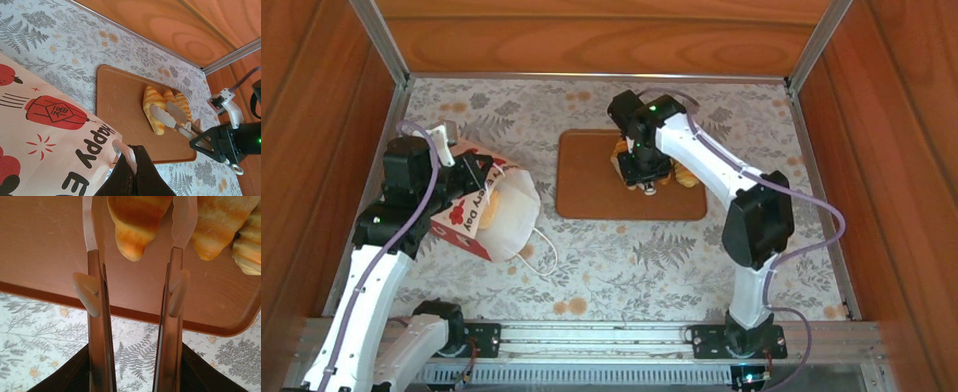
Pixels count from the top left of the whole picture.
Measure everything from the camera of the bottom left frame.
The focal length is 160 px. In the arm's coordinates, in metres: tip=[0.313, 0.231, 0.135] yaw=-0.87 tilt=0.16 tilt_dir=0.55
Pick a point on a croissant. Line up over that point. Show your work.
Croissant: pixel (136, 228)
Spot straight below the gripper: (131, 292)
Gap right in the image: about 0.006 m
Gap up in the image: about 0.074 m
Image right, in the arm's axes = (cos(yaw), sin(yaw)) = (cos(-0.87), sin(-0.87)) = (0.645, -0.764)
Image up, in the arm's axes = (-sin(yaw), cos(yaw)) = (0.764, 0.645)
Move = gap right * image right + gap up * image up = 0.006 * (0.645, -0.764) + 0.074 * (0.764, 0.645) = (0.060, 0.043) m
New position = tip + move = (0.313, 0.231) + (0.060, 0.043) = (0.373, 0.274) m
Distance to move = sqrt(0.060^2 + 0.043^2) = 0.074 m
Lined up already (within 0.02 m)? 0.074 >= 0.02, so no
